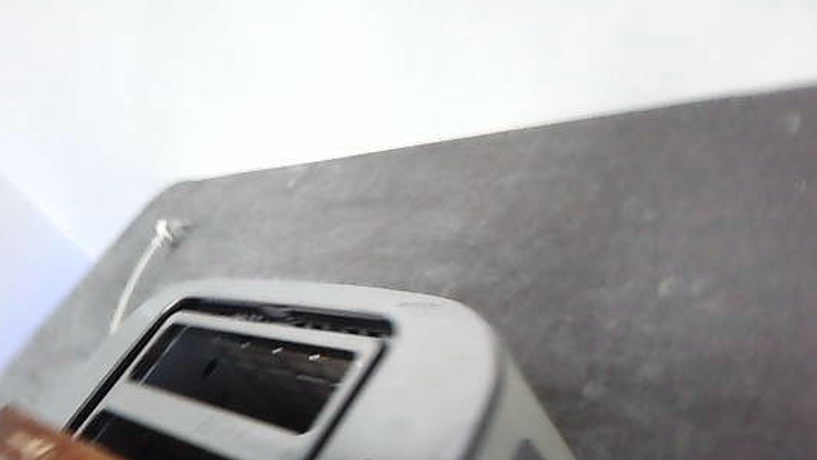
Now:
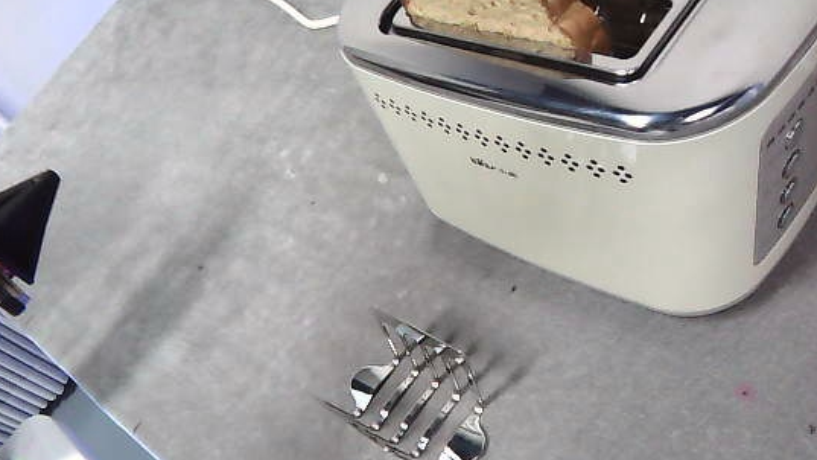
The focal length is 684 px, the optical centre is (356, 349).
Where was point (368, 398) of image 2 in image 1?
out of view
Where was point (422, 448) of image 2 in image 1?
out of view
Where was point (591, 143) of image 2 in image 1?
out of view
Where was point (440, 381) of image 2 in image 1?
out of view
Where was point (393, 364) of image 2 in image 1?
out of view
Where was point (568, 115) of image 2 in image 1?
out of view
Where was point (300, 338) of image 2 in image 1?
out of view
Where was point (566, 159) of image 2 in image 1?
out of view
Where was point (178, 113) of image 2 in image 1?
out of view
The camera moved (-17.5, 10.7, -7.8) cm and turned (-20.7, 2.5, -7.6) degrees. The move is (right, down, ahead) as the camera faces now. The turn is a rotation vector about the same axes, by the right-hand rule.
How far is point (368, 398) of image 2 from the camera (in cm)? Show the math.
Same point in image 1: out of view, so can't triangulate
Depth ≈ 49.8 cm
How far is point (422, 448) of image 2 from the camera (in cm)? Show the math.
Same point in image 1: out of view, so can't triangulate
Depth ≈ 46.2 cm
